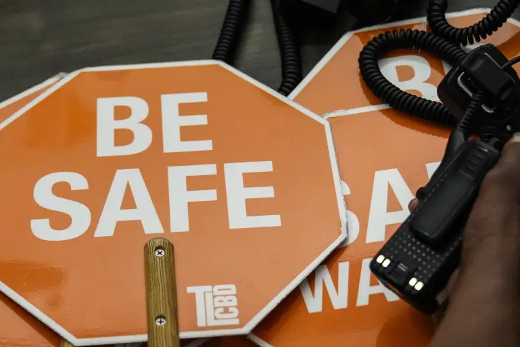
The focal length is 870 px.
The black handheld radio at (460, 176) and the orange octagonal sign at (145, 191) sit about twenty-nine centimetres from each other.
The range from the camera to the black handheld radio is seventy-three centimetres.
